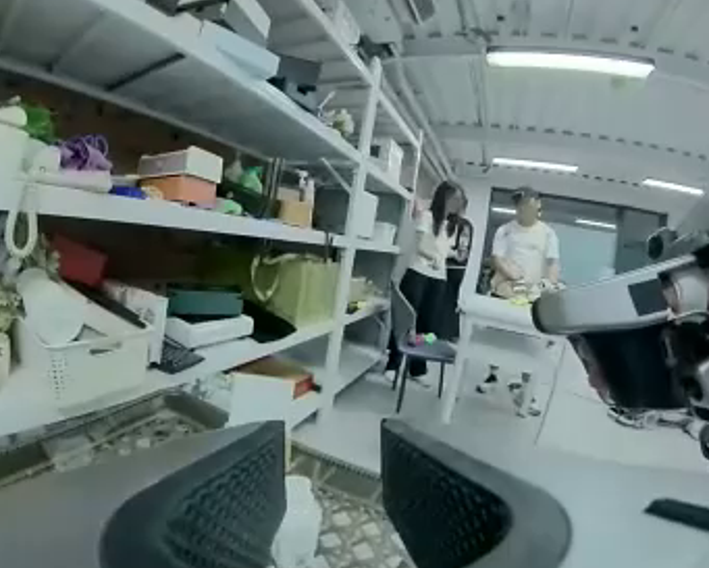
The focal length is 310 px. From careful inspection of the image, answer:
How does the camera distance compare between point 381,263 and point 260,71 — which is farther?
point 381,263

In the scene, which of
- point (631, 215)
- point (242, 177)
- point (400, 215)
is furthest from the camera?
point (631, 215)

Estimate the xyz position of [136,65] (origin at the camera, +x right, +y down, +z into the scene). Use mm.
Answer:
(-605, -602, 645)

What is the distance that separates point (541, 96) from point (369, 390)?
10.913ft

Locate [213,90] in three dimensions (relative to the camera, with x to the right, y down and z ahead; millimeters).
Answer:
(-420, -575, 789)

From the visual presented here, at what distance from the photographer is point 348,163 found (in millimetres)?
1524

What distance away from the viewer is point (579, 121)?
2.987 metres

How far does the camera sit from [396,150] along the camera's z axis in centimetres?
194.3

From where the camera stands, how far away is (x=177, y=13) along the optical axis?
645 mm

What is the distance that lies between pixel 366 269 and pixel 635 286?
2.252 m

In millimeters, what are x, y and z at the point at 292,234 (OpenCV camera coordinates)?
(-216, -173, 1064)

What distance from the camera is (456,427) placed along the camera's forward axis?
1.771m

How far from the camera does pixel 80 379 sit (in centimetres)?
47.1

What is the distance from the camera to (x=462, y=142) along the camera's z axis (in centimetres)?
437.7

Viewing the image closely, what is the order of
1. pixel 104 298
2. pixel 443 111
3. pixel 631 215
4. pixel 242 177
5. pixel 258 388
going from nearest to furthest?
1. pixel 258 388
2. pixel 104 298
3. pixel 242 177
4. pixel 443 111
5. pixel 631 215

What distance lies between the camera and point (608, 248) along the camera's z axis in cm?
462.7

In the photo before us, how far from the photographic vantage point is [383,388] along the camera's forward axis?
2218mm

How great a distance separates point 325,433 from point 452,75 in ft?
10.827

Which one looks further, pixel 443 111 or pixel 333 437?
pixel 443 111

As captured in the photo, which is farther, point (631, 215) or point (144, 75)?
point (631, 215)

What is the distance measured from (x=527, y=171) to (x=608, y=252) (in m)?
2.019

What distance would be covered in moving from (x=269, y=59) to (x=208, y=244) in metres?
0.921

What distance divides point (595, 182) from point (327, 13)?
5.577 m
